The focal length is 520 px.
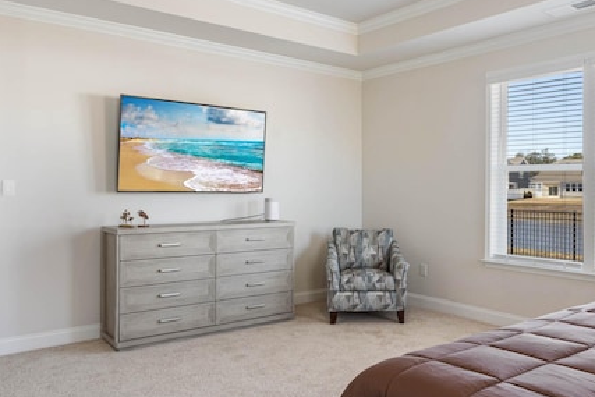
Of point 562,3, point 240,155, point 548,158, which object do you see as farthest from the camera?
point 240,155

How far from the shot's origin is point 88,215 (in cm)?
446

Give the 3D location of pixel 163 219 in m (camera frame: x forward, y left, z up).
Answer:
(4.76, 1.16, -0.18)

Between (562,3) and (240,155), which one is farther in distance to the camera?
(240,155)

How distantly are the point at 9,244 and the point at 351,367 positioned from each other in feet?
8.86

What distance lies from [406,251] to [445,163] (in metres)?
1.05

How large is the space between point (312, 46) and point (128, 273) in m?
2.57

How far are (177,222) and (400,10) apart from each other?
108 inches

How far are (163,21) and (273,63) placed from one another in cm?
133

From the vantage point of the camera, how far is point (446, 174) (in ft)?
16.5

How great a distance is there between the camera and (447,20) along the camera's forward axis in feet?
14.0

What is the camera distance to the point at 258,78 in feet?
17.4

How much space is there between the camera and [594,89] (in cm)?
389

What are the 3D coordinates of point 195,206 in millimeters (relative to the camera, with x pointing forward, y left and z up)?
(4943, 922, -76)

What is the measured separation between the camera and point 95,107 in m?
4.48

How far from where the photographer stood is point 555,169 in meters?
4.19

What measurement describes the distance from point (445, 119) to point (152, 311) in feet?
10.4

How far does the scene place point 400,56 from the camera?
203 inches

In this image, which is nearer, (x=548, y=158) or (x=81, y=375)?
(x=81, y=375)

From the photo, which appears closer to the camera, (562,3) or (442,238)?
(562,3)

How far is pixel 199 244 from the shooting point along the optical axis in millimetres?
4438

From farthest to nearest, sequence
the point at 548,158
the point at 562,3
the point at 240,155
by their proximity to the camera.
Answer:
1. the point at 240,155
2. the point at 548,158
3. the point at 562,3

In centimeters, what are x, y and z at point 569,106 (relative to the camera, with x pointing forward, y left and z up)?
(409, -224, 76)
